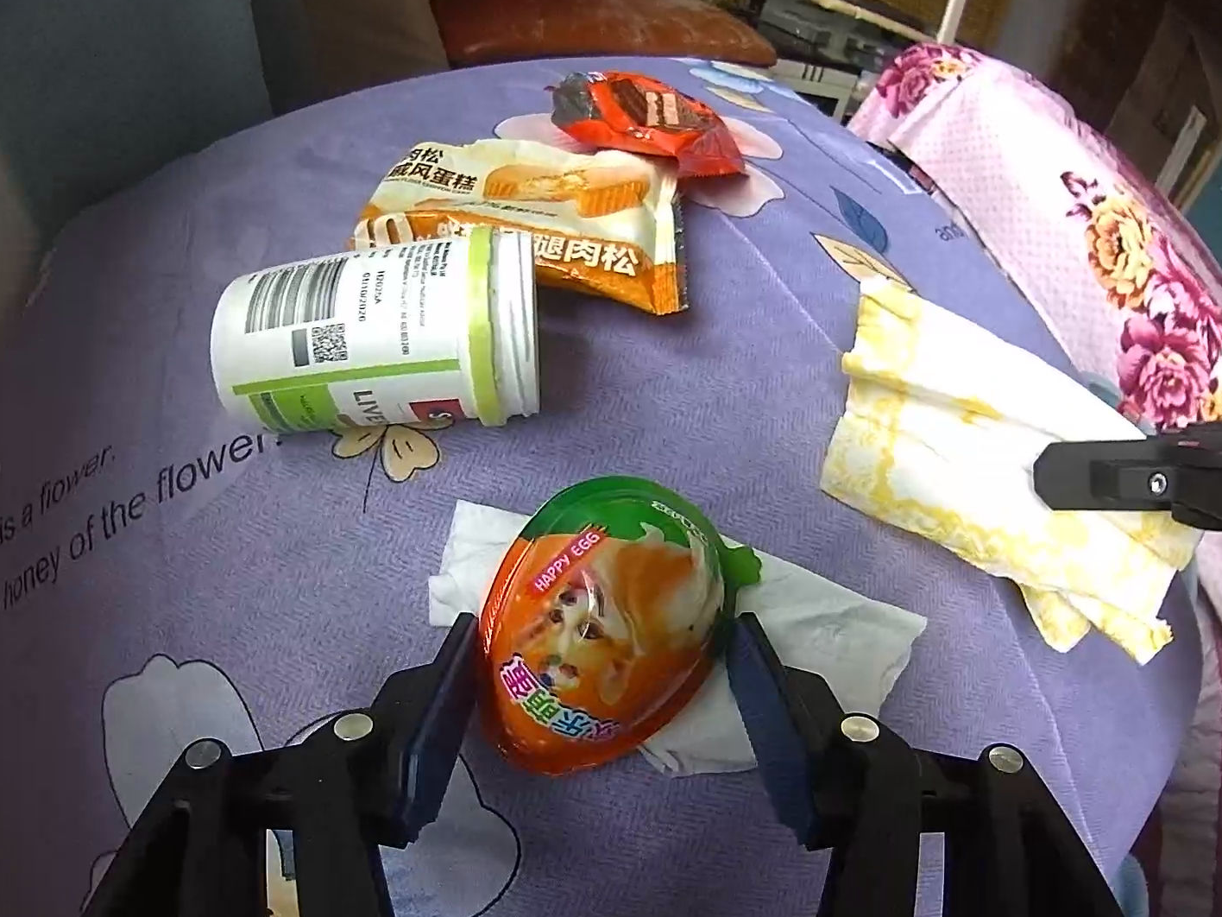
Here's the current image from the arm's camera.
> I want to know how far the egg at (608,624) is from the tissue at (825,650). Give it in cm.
I get 6.4 centimeters.
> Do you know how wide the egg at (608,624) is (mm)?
My estimate is 51 millimeters.
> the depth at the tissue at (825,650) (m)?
Somewhere near 0.122 meters.
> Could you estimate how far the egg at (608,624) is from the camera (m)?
Maybe 0.094 meters.
